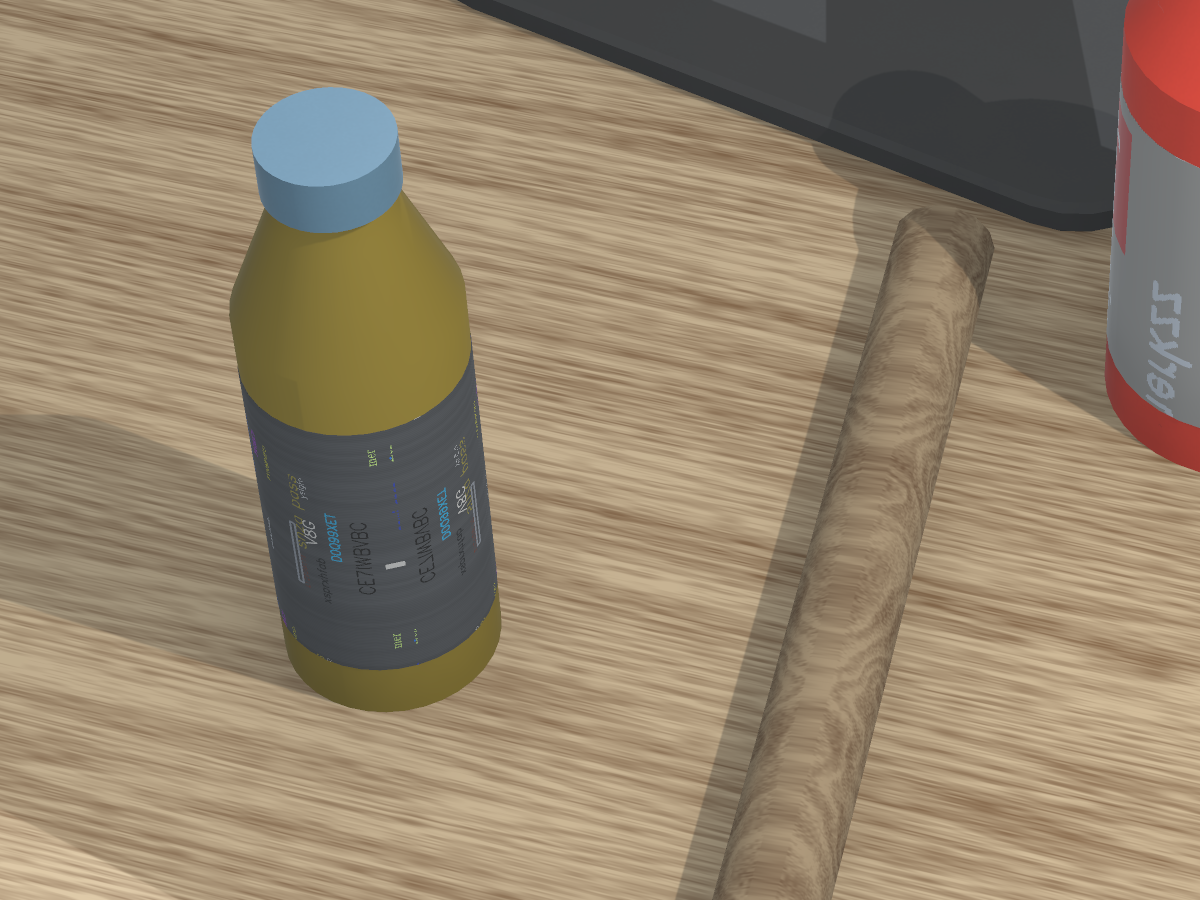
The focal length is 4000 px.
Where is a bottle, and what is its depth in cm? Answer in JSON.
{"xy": [363, 414], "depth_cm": 84.1}
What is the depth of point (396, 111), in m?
1.052
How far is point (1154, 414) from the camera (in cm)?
94.6
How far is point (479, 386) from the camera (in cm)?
98.2
